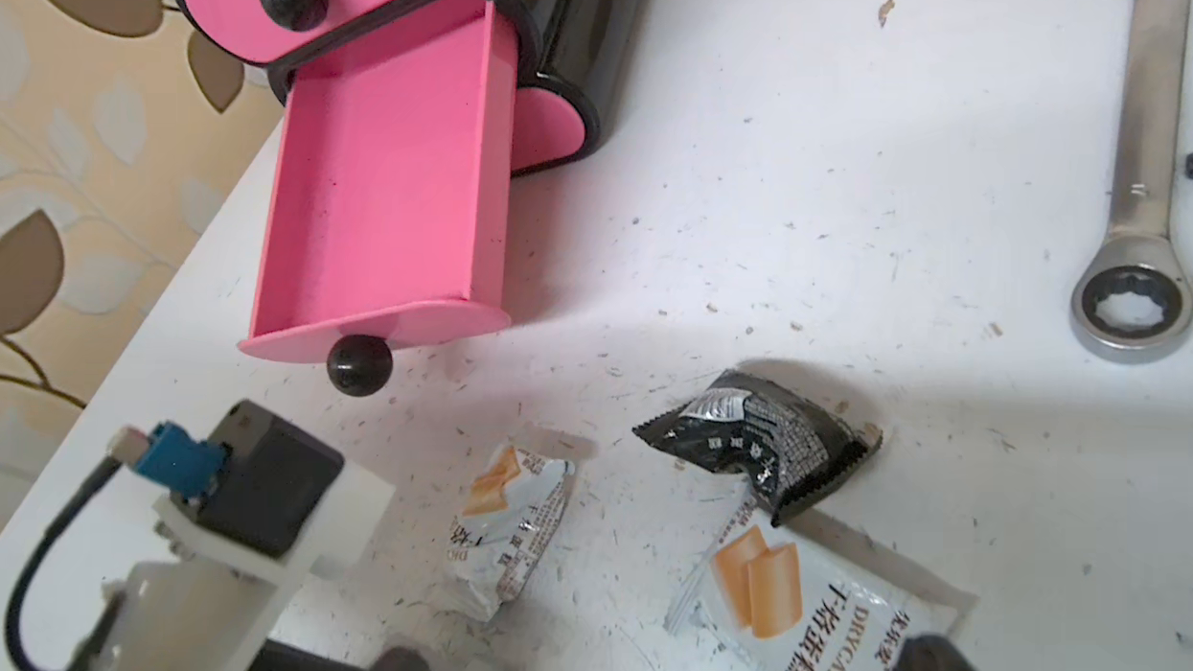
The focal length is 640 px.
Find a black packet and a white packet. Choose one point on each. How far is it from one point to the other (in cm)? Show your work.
Black packet: at (747, 424), depth ≈ 22.9 cm
White packet: at (512, 508), depth ≈ 27.5 cm
Gap in the image plane ≈ 10.2 cm
Depth gap = 27.5 - 22.9 = 4.6 cm
Distance = sqrt(gap in the image plane^2 + depth gap^2) = sqrt(10.2^2 + 4.6^2) = 11.2 cm
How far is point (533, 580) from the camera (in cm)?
27.6
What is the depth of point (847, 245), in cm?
28.3
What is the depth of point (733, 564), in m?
0.220
